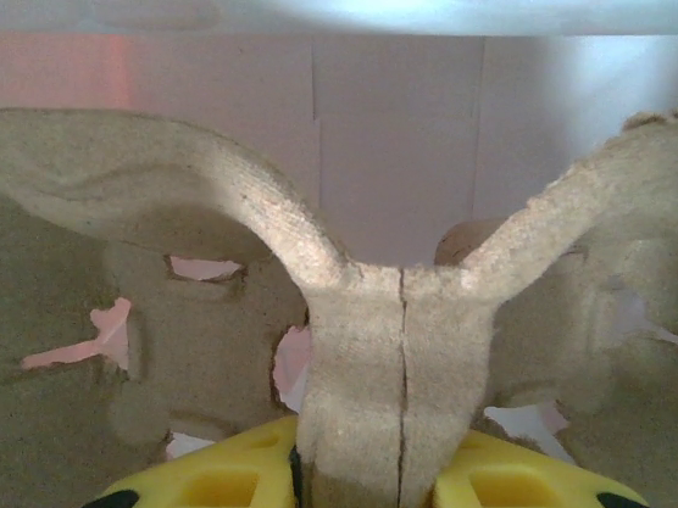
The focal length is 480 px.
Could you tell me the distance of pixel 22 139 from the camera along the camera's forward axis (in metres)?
0.071

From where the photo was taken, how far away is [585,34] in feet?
0.551

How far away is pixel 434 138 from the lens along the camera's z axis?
0.614 ft

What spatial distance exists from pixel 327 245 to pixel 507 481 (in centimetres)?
4.3

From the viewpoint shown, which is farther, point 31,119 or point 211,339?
point 211,339

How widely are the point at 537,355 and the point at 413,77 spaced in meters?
0.113

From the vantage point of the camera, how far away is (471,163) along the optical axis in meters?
0.190

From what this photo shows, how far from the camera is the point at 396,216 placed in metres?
0.202

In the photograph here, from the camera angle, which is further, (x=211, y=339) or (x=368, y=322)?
(x=211, y=339)

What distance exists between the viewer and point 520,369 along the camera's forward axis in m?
0.114

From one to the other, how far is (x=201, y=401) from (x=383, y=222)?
4.52 inches

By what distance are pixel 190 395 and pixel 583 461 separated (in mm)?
99

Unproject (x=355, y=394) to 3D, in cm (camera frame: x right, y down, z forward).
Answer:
(0.2, 1.9, 6.5)

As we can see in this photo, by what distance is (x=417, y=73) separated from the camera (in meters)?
0.177

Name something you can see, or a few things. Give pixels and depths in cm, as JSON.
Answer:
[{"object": "brown pulp carrier", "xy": [143, 200], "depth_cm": 7.5}]

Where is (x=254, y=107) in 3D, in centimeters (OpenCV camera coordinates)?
(-3.3, -5.7, 18.6)

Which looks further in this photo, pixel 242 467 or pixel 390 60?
pixel 390 60

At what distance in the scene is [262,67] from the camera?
7.06 inches
